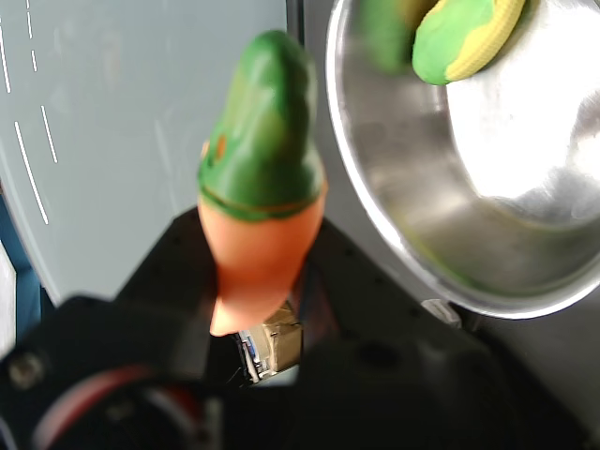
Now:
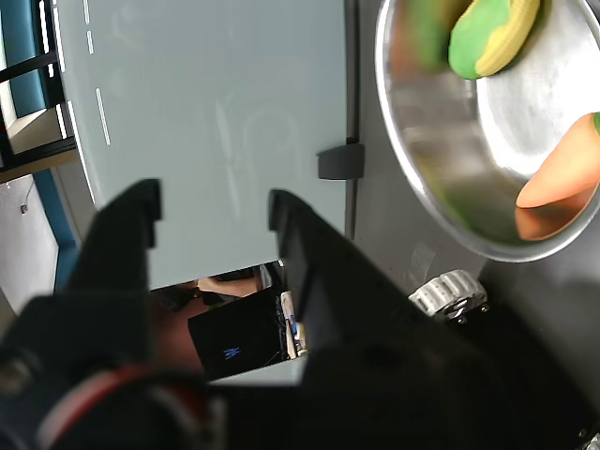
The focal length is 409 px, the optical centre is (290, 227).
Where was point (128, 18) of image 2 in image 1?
[45, 44]
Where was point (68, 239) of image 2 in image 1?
[25, 264]
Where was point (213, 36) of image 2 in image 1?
[137, 54]
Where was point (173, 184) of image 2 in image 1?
[111, 222]
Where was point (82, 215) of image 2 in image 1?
hidden
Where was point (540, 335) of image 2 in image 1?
[529, 357]
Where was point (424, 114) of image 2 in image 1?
[386, 132]
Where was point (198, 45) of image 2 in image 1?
[121, 67]
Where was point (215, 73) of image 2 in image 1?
[142, 96]
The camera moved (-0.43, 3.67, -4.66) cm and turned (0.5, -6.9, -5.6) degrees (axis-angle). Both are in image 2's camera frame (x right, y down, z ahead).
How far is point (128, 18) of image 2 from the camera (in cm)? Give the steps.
Match in image 1: (45, 44)
Lens distortion: too large to triangulate
Depth by eye ≈ 37.4 cm
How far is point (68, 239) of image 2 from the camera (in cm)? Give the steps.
Match in image 1: (25, 264)
Lens distortion: too large to triangulate
Depth by eye ≈ 438.7 cm
